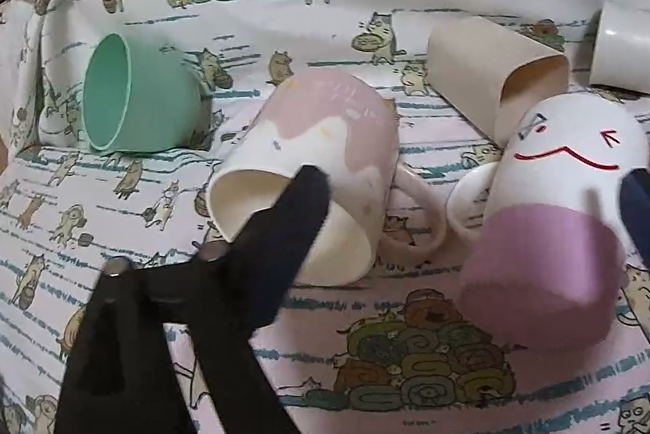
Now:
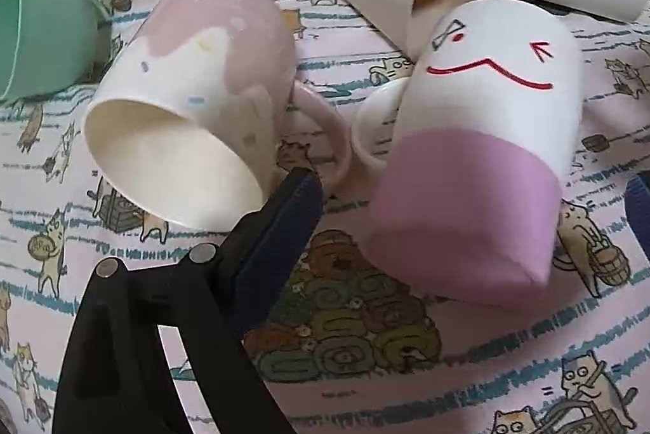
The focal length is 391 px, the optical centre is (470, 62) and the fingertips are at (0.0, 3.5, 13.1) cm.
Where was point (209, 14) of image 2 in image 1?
[328, 105]
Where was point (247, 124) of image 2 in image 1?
[365, 198]
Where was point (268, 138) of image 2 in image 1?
[379, 211]
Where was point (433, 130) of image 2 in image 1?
[519, 206]
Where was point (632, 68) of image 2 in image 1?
out of view
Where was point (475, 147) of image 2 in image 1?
[554, 219]
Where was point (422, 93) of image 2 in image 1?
[510, 176]
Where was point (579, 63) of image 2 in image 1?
[643, 146]
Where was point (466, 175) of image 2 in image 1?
[545, 242]
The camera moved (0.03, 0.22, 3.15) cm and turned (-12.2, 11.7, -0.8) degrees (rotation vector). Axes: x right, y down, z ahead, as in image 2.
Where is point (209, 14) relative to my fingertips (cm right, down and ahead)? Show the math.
In image 1: (328, 105)
Lens distortion: too large to triangulate
Estimated depth ≈ 12.5 cm
Right of the camera ≈ -10.0 cm
Down from the camera ≈ -1.8 cm
From the fingertips = (right, down, depth) − fingertips = (-10.0, -1.8, 12.5) − (0.0, 3.5, 13.1) = (-10.0, -5.3, -0.6) cm
Would the fingertips close on that exact spot? no
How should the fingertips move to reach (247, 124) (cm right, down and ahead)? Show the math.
In image 1: (365, 198)
Lens distortion: too large to triangulate
Estimated depth ≈ 11.4 cm
Right of the camera ≈ -7.4 cm
Down from the camera ≈ 2.1 cm
From the fingertips = (right, down, depth) − fingertips = (-7.4, 2.1, 11.4) − (0.0, 3.5, 13.1) = (-7.4, -1.4, -1.7) cm
Would the fingertips close on that exact spot? no
